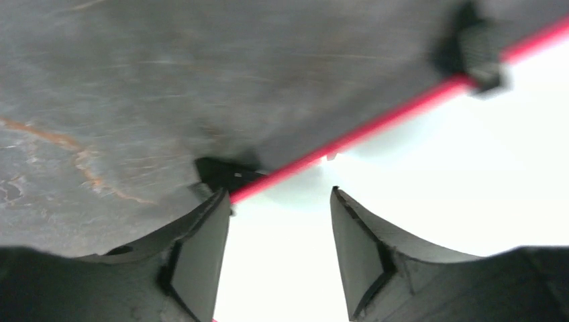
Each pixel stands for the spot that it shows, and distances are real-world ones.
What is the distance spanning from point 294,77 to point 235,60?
0.107 feet

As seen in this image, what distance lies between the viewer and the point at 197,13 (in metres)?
0.089

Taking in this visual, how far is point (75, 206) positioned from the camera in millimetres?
192

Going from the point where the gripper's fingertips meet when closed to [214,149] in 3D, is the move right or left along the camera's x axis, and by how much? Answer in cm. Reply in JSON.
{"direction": "left", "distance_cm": 4.1}

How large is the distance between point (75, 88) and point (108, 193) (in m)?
0.107

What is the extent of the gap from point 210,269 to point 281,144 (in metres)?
0.115

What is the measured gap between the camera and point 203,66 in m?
0.111

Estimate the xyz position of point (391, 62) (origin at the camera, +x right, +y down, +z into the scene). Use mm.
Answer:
(57, -52, 151)

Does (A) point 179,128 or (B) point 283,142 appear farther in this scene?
(B) point 283,142

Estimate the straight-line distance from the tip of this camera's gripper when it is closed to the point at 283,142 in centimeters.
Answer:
6.1

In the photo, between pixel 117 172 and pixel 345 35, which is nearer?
pixel 345 35

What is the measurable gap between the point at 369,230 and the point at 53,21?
0.352ft

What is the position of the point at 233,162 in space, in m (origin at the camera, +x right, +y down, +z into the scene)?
(-0.035, 0.000, 0.205)

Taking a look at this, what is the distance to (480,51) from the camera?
120 millimetres

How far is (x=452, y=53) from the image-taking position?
0.163 metres

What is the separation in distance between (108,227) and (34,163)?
0.445ft

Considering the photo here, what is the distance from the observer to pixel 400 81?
174 mm

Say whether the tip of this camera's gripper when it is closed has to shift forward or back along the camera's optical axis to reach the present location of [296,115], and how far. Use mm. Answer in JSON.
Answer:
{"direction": "forward", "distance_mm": 22}

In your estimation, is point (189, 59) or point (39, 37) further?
point (189, 59)

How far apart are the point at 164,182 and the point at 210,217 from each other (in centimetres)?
10.9

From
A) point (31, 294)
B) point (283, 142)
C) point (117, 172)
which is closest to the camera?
point (31, 294)

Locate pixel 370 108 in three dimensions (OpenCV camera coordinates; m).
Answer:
(0.059, -0.036, 0.196)

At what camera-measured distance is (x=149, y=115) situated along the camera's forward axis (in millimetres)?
128

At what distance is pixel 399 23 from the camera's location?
0.409ft

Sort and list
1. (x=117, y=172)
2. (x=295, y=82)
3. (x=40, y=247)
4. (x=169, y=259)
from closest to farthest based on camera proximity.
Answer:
(x=169, y=259)
(x=295, y=82)
(x=117, y=172)
(x=40, y=247)

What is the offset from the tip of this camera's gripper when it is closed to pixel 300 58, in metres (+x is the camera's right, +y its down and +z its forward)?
(0.009, -0.061, -0.024)

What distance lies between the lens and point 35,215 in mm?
184
